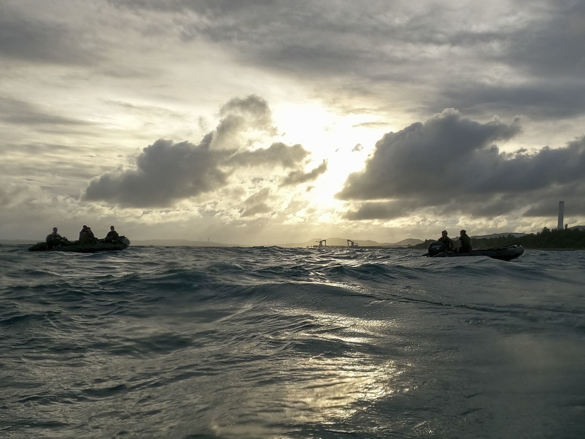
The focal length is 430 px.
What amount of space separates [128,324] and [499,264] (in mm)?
20264

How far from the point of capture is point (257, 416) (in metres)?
5.00

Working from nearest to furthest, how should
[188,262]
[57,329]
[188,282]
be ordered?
1. [57,329]
2. [188,282]
3. [188,262]

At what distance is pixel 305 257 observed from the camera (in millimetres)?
43531

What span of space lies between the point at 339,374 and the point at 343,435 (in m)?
1.94

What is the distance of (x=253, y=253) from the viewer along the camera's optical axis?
59.1m

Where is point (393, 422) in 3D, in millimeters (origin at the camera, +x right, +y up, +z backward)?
(1113, -2224, -4738)

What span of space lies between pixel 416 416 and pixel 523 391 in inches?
69.1

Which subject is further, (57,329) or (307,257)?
(307,257)

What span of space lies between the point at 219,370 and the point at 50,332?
16.5 feet

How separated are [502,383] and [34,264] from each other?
26.6 meters

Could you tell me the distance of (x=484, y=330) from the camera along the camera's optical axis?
354 inches

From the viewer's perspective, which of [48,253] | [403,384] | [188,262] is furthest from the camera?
[48,253]

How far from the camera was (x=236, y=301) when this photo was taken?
44.9ft

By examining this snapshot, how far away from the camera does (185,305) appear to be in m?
13.0

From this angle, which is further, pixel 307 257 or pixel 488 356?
pixel 307 257

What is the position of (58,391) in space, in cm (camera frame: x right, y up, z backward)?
(-332, -244, -612)

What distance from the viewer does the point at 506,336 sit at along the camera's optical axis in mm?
8461

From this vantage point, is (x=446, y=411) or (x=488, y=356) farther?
(x=488, y=356)

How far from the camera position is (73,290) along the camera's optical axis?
48.9 ft

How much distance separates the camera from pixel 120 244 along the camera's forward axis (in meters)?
40.3

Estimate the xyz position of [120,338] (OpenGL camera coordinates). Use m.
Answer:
(-3.66, -2.52, -9.20)

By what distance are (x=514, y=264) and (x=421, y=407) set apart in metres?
22.7
